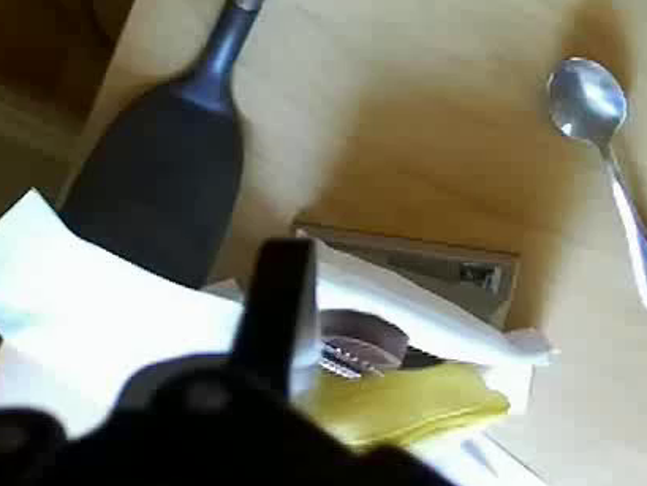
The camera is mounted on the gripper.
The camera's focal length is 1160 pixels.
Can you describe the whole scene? A light wooden surface holds a dark spatula, a shiny metal spoon and a cluster of items that includes white paper-like material and something yellow. Part of a black gripper blocks the view at the bottom. Bright light washes out some of the white areas, and shadows fall across the wood.
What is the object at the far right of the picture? It is a shiny metal spoon.
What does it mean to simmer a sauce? Cook it gently just below boiling
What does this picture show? It shows kitchen utensils and a jumble of other items on a light wooden surface, seen from above past a black gripper.
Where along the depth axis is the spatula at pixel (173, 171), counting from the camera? 661 millimeters
